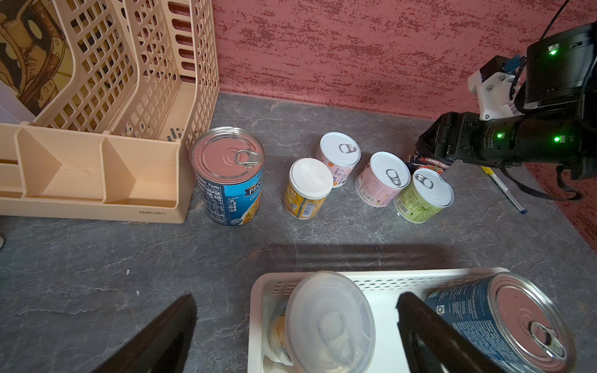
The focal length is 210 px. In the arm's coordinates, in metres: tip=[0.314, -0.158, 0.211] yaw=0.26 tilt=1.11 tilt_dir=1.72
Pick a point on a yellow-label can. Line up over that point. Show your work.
Yellow-label can: pixel (333, 326)
Going straight down, the gripper lands at: (261, 332)
Offset right in the picture ≈ 0.038 m
Offset up in the picture ≈ -0.004 m
Picture right, in the arm's axes = (cos(yaw), sin(yaw)) = (cos(0.26), sin(0.26)) = (0.966, 0.257)
Picture up, in the arm's axes = (-sin(yaw), cos(yaw)) = (-0.257, 0.966)
Move = offset right * picture right + offset up * picture up = 0.038 * (0.966, 0.257) + (-0.004) * (-0.257, 0.966) = (0.038, 0.006) m
Goal = tip + move = (0.314, -0.158) + (0.038, 0.006) = (0.352, -0.152) m
Length of the move = sqrt(0.038^2 + 0.006^2) = 0.038 m
Already lined up (within 0.02 m)? 0.038 >= 0.02, so no
